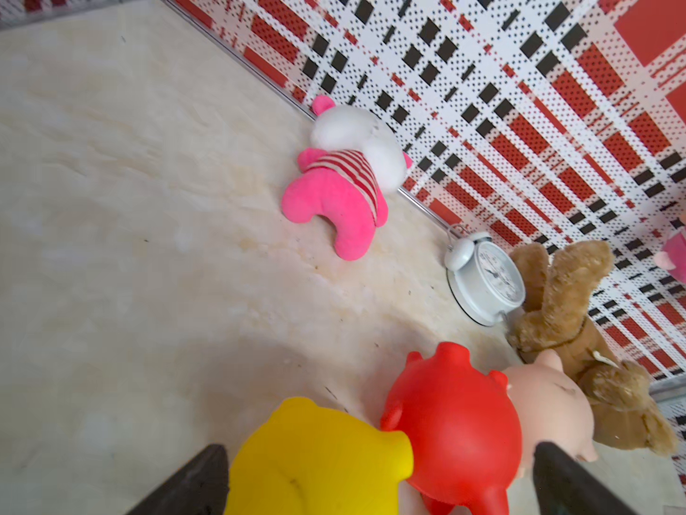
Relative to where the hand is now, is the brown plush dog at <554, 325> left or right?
right

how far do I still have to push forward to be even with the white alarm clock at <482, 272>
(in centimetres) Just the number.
33.1

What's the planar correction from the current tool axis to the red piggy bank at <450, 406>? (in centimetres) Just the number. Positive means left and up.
[-5.5, -9.8]

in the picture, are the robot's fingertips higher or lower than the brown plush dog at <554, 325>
lower

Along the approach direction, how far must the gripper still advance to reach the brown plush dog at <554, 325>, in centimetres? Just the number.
29.6

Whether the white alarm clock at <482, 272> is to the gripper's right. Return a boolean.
true

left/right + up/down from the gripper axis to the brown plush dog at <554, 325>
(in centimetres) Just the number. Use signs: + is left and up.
[-24.0, -15.7]

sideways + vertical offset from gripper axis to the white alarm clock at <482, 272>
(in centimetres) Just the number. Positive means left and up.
[-14.4, -9.9]

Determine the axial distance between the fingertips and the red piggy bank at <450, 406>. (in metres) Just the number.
0.110

